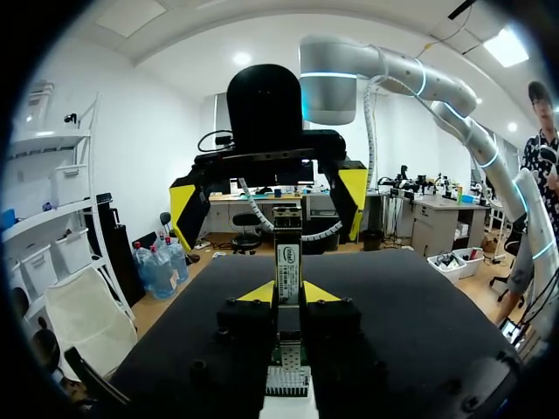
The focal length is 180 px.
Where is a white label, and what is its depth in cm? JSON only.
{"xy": [288, 252], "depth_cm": 11.7}
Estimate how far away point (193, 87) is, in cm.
215.7
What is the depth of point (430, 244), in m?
1.43
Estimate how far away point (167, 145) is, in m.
2.06
